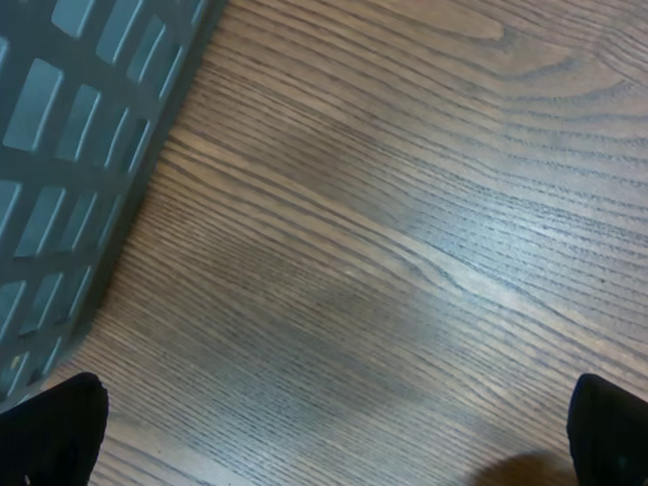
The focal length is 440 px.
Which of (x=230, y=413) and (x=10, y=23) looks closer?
(x=10, y=23)

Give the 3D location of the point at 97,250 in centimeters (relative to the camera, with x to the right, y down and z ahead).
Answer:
(-10.6, 0.3, 20.7)

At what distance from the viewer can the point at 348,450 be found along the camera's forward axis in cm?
24.0

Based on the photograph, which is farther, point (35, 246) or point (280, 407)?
point (280, 407)

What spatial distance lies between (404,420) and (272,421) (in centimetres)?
7.3

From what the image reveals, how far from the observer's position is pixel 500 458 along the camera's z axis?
0.760 ft

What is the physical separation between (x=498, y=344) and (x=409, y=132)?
123mm

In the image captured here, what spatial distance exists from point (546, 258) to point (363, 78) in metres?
0.14

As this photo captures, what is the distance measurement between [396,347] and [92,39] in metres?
0.19

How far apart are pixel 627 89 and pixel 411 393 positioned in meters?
0.20

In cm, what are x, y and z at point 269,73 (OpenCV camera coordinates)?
(-3.0, -9.4, 24.3)

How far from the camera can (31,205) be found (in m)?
0.14

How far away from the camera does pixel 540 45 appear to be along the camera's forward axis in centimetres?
22.9

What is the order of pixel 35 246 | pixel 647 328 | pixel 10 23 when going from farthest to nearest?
pixel 647 328
pixel 35 246
pixel 10 23

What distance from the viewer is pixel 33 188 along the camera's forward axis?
0.14 meters

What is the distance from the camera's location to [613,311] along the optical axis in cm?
22.5

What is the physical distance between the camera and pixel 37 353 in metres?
0.19

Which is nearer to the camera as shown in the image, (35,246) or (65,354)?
(35,246)

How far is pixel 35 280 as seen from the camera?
165 millimetres

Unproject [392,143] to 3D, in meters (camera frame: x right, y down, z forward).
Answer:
(0.037, -0.054, 0.237)

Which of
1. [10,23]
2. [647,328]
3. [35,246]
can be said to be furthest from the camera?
[647,328]

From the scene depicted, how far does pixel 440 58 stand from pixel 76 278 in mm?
212

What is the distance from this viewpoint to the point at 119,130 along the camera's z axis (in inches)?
7.00
